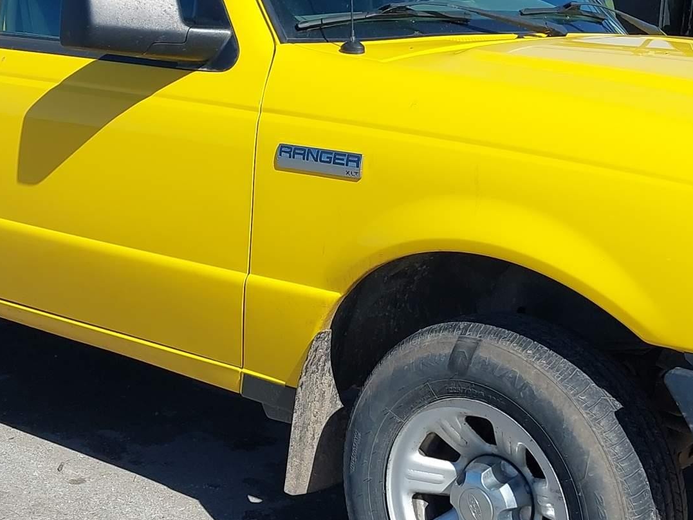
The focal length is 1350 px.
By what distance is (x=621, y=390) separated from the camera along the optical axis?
2.96 metres

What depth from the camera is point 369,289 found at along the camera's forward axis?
341 cm

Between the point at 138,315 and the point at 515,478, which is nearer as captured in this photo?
the point at 515,478

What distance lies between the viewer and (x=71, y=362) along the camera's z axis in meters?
5.71

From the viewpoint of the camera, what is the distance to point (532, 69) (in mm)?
3239

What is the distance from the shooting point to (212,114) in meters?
3.54

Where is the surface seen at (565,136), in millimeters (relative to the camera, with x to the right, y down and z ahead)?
(478, -270, 2934)

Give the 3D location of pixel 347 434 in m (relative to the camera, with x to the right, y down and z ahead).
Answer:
(0.00, 0.45, 3.48)

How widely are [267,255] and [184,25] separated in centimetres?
64

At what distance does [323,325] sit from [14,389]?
2372mm

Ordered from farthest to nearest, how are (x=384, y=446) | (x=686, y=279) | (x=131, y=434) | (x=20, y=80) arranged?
1. (x=131, y=434)
2. (x=20, y=80)
3. (x=384, y=446)
4. (x=686, y=279)

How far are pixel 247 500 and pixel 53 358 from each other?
1765 millimetres

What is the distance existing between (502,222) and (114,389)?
2790 millimetres

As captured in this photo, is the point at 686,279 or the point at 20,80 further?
the point at 20,80

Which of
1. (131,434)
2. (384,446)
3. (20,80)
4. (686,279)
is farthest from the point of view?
(131,434)

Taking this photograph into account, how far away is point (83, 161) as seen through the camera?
386 cm

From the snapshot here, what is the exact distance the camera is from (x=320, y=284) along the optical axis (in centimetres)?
337

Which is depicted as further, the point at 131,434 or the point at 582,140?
the point at 131,434

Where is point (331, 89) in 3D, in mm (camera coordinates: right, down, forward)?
(-36, -419, 3315)

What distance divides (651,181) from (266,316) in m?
1.17

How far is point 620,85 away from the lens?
3091mm

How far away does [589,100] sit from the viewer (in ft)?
9.83

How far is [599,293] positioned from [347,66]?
0.92 m
